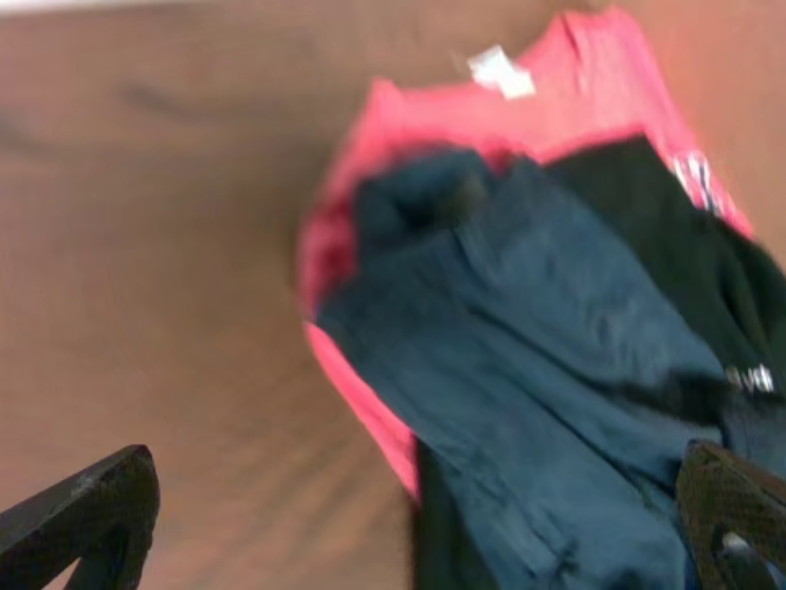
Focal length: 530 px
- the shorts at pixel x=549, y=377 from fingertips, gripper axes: 7.2 centimetres right, 8.9 centimetres down, 17.0 centimetres forward
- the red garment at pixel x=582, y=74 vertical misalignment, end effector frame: 5.5 centimetres up
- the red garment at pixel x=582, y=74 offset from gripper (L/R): 13.0 centimetres right
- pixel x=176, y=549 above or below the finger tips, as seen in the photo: below
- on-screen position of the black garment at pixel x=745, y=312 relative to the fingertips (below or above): above
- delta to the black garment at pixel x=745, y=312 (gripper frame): 23.1 centimetres right, 9.4 centimetres down, 26.0 centimetres forward
